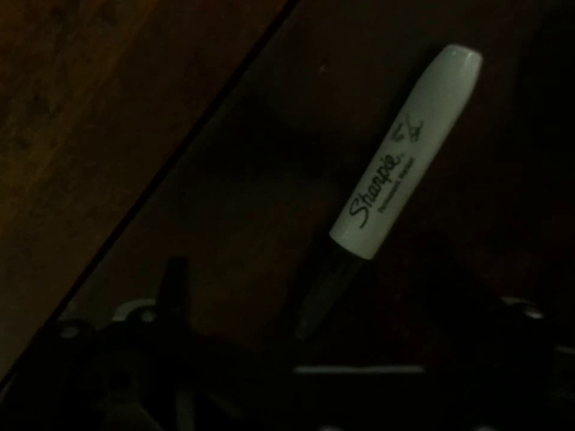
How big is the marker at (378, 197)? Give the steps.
Actual size ≈ 14.2 cm
Edges: (296, 336), (468, 47)
Size in pixels = √((468 - 296)² + (336 - 47)²) = 336 px
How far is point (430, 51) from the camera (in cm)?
17.1
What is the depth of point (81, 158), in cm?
18.1
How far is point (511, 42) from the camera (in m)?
0.171
